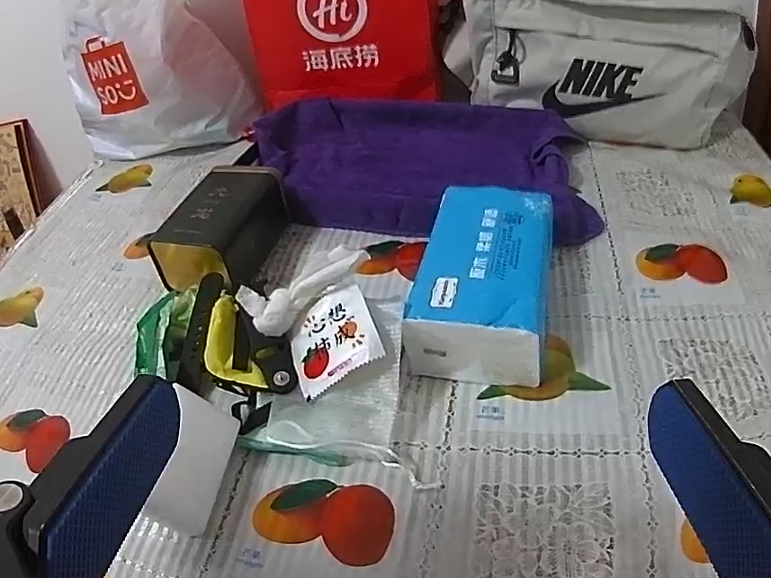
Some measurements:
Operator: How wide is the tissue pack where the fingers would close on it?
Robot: Approx. 0.088 meters
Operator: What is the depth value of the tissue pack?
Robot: Approx. 0.353 meters
